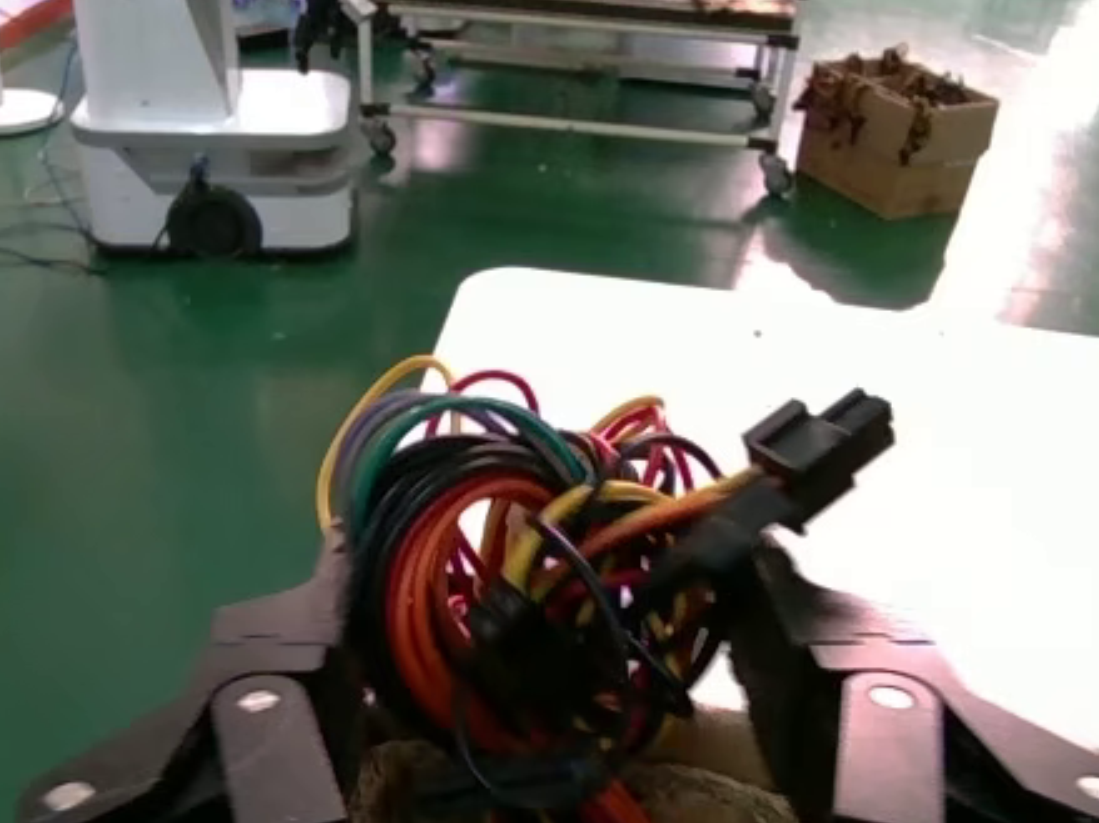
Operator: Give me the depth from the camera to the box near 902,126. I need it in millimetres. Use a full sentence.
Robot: The z-distance from the camera to the box near 902,126 is 2678 millimetres.
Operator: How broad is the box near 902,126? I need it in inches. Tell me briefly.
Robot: The box near 902,126 is roughly 19.8 inches across.
